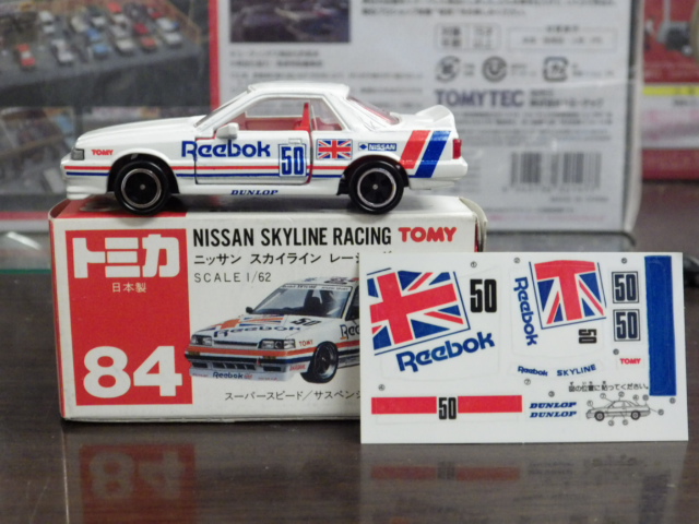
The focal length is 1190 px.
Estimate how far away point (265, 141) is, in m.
0.216
